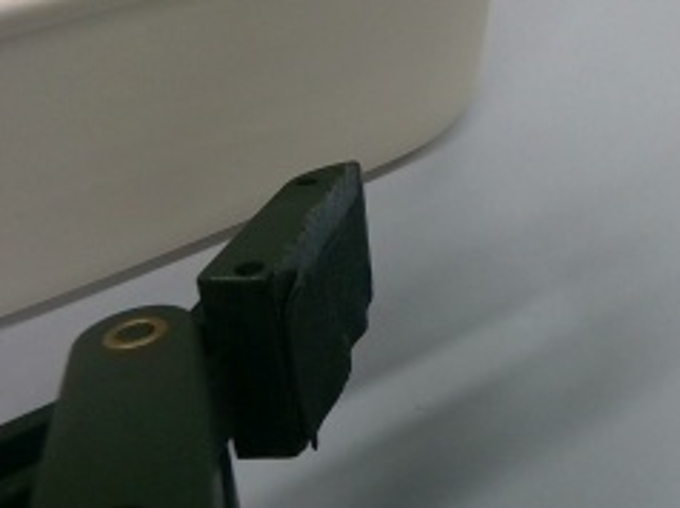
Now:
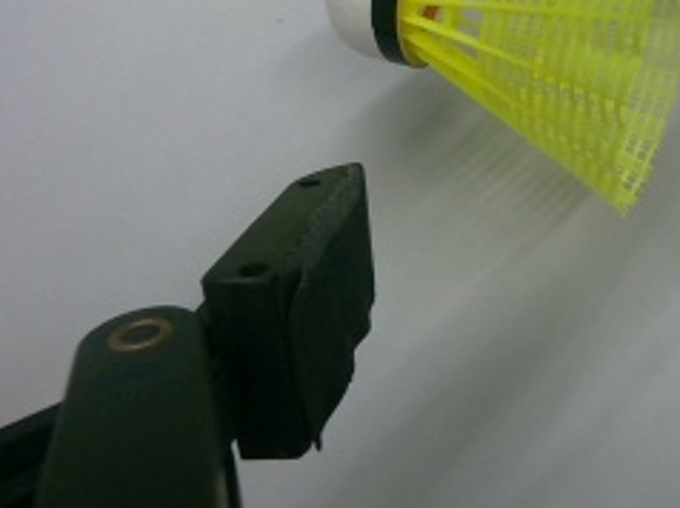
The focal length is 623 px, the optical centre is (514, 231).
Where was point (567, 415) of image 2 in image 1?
out of view
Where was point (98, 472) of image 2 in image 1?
on the gripper
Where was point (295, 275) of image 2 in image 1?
on the gripper
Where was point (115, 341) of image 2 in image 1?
on the gripper
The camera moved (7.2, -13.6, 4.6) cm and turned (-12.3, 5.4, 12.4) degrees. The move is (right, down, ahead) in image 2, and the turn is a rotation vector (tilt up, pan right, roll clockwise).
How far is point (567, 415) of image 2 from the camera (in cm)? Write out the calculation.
Same point in image 1: out of view, so can't triangulate
Depth by eye ≈ 15.2 cm
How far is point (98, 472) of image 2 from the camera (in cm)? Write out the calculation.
Same point in image 1: it moves with the camera, so can't triangulate
Depth by eye ≈ 5.5 cm
